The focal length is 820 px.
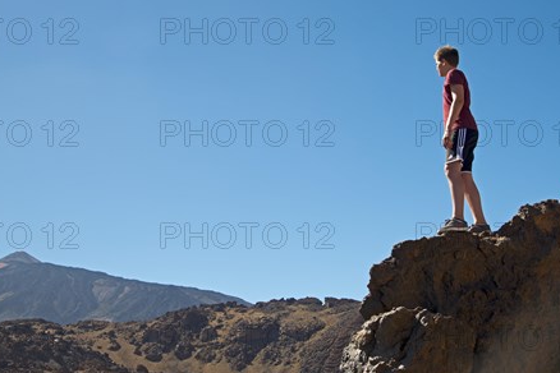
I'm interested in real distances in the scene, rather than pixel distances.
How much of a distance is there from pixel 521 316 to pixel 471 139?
205 cm

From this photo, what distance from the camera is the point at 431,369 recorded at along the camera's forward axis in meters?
7.75

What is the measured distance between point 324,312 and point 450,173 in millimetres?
65276

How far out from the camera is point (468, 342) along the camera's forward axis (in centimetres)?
793

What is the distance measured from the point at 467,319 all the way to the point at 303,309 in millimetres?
67357

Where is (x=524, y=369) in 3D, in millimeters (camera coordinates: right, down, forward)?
(2325, 1742, 7822)

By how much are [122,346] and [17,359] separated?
50.5ft

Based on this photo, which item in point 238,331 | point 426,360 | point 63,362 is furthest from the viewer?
point 238,331

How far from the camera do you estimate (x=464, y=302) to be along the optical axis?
824 cm

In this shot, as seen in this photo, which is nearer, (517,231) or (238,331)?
(517,231)

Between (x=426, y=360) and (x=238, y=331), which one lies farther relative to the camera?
(x=238, y=331)

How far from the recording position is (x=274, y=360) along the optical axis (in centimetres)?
6133

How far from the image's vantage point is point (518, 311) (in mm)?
8100

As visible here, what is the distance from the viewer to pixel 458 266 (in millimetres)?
8532

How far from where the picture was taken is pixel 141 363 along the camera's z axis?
61.8 m

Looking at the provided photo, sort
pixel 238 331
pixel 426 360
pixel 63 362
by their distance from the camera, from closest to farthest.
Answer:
pixel 426 360 → pixel 63 362 → pixel 238 331

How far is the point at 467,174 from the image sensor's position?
352 inches

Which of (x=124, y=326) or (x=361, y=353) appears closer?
(x=361, y=353)

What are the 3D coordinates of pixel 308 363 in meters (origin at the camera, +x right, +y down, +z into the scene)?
(2.04, 12.50, 58.28)

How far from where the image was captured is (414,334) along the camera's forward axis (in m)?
8.03

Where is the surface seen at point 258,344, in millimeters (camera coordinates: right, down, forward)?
(-1647, 12351, 64546)

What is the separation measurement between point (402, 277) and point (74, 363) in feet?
161

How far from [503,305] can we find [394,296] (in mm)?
1184
